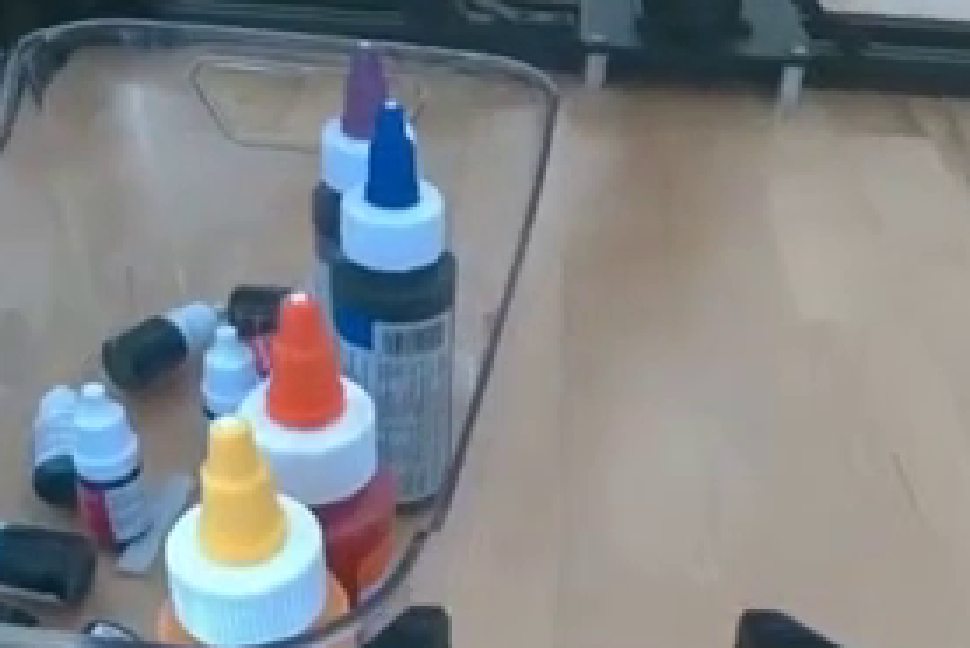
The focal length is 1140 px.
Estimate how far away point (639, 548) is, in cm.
33.9
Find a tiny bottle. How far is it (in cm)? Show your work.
Location: (110, 460)
Opposite edges: (104, 386), (116, 546)
Span in pixels = sqrt((116 - 104)^2 + (546 - 386)^2) = 160 px
Real span: about 4.6 cm
Distance = focal length * real span / span in pixels = 1140 * 4.6 / 160 = 32.8 cm
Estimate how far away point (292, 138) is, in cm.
55.1
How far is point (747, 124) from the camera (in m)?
0.58
